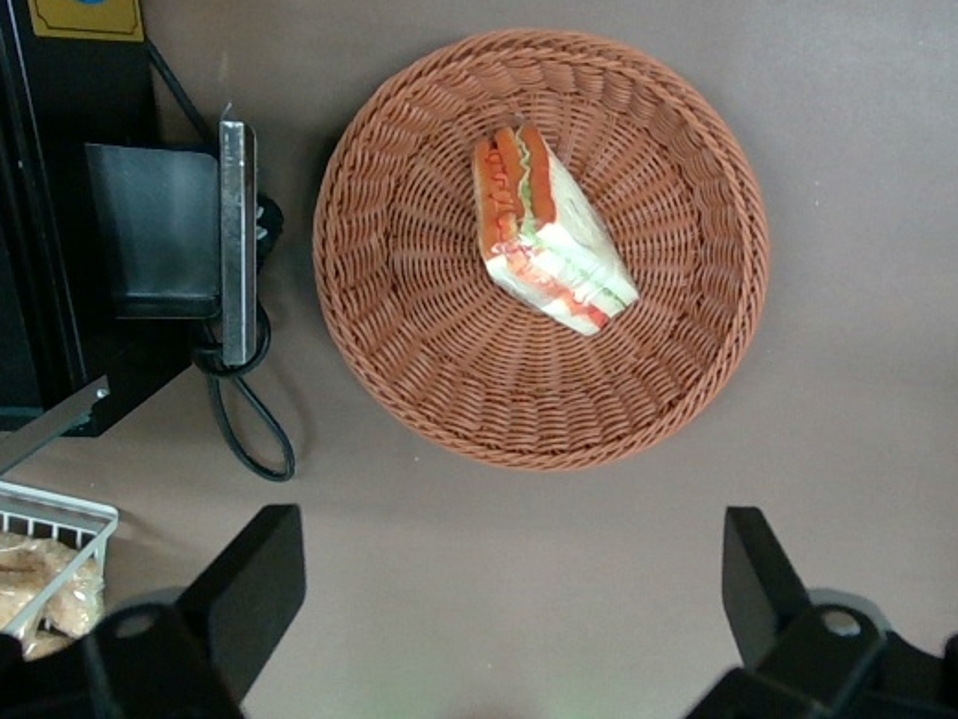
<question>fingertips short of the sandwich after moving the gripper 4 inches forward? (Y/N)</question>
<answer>Y</answer>
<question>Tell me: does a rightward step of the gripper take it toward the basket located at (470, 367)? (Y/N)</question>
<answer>N</answer>
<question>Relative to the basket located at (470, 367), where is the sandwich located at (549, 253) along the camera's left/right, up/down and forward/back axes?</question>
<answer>Right 2.5 inches, up 3.0 inches, back 5.9 inches</answer>
